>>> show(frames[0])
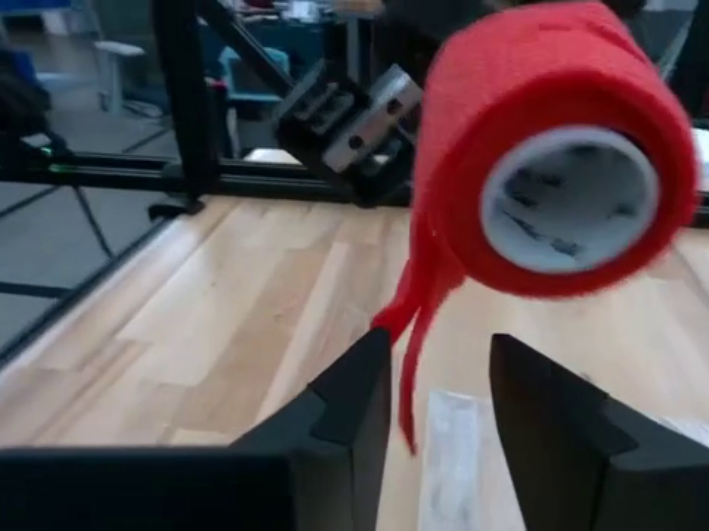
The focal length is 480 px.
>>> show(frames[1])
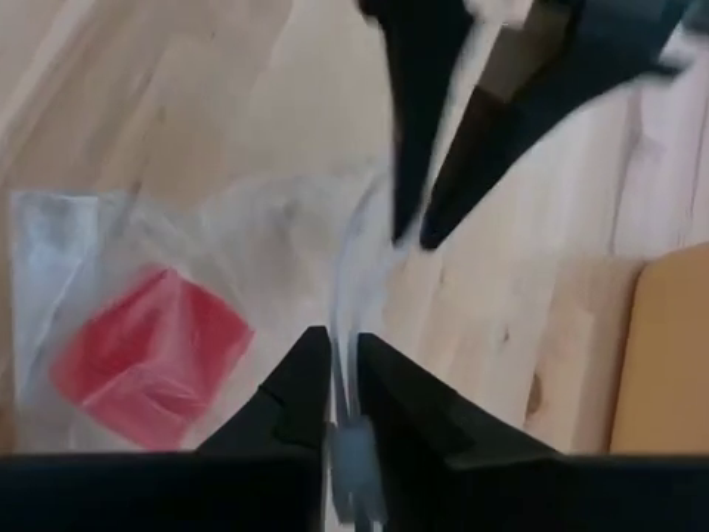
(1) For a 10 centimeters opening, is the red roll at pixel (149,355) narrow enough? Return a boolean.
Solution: True
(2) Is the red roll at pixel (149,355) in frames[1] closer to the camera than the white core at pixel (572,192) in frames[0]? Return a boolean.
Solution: False
